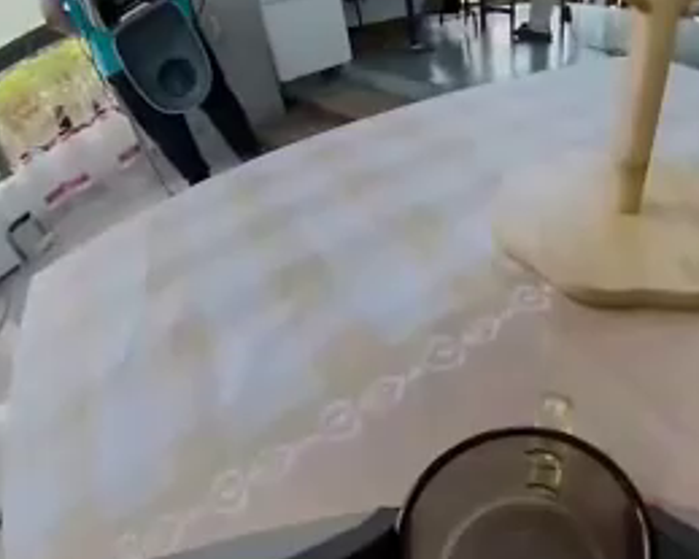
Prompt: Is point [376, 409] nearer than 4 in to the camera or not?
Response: no

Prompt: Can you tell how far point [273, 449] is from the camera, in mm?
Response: approximately 165 mm

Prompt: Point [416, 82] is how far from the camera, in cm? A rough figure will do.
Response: approximately 228 cm

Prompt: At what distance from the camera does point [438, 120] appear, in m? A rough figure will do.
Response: approximately 0.37 m

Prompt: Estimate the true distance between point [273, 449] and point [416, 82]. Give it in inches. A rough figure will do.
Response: approximately 97 in

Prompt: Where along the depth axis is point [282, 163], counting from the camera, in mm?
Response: approximately 366 mm

